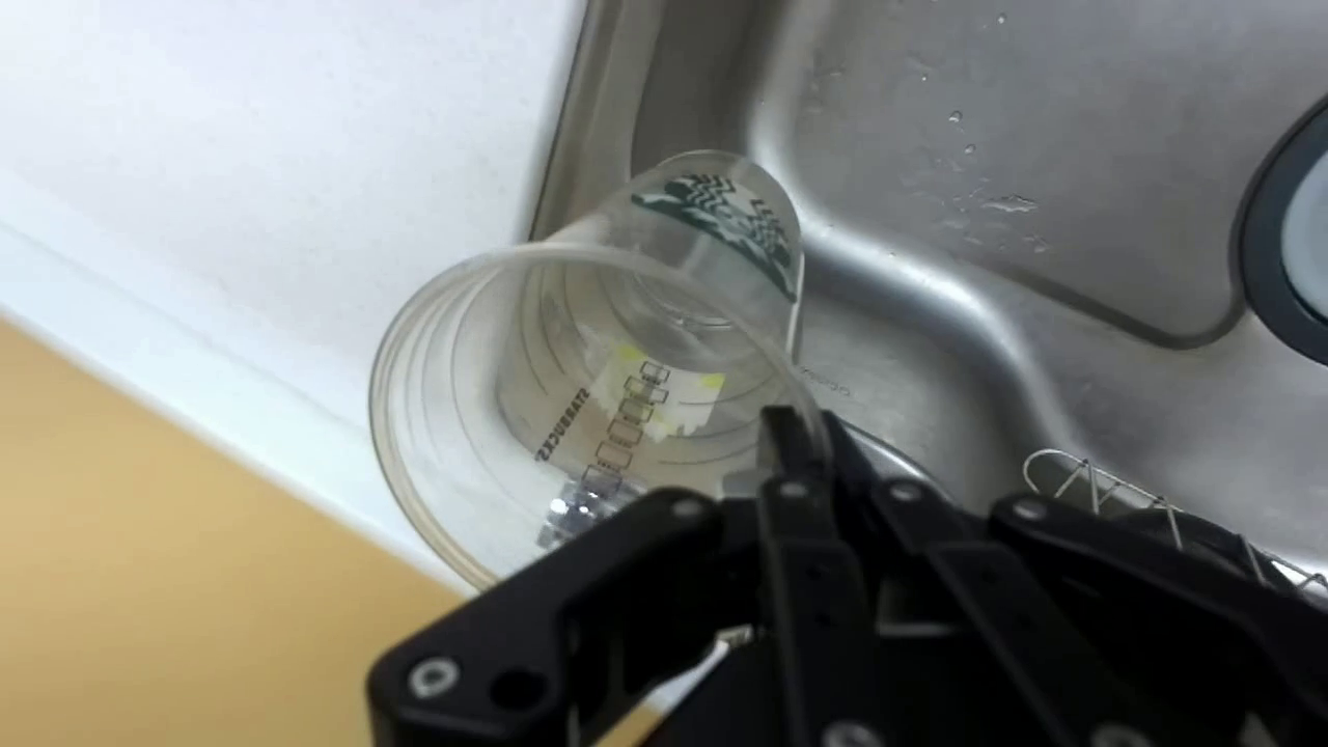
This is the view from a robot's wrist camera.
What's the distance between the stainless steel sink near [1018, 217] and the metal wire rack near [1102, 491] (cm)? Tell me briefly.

About 17.9 centimetres apart.

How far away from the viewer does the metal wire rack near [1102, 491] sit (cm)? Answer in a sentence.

It's 47.6 centimetres away.

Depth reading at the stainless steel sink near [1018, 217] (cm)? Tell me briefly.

Roughly 46.6 centimetres from the viewpoint.

